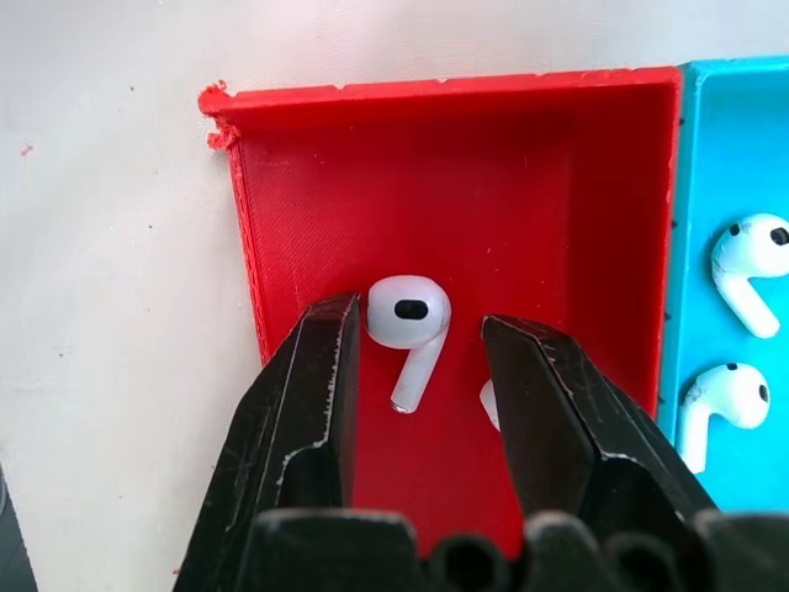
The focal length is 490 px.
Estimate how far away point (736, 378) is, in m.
0.117
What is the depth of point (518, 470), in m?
0.082
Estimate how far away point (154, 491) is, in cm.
11.3
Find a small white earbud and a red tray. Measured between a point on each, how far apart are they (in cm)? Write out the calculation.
Small white earbud: at (732, 391), depth ≈ 11.6 cm
Red tray: at (515, 190), depth ≈ 10.3 cm
Gap across the image ≈ 7.3 cm
Depth gap = 11.6 - 10.3 = 1.3 cm
Distance = √(gap across the image² + depth gap²) = √(7.3² + 1.3²) = 7.4 cm
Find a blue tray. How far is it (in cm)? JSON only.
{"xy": [732, 178], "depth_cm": 11.1}
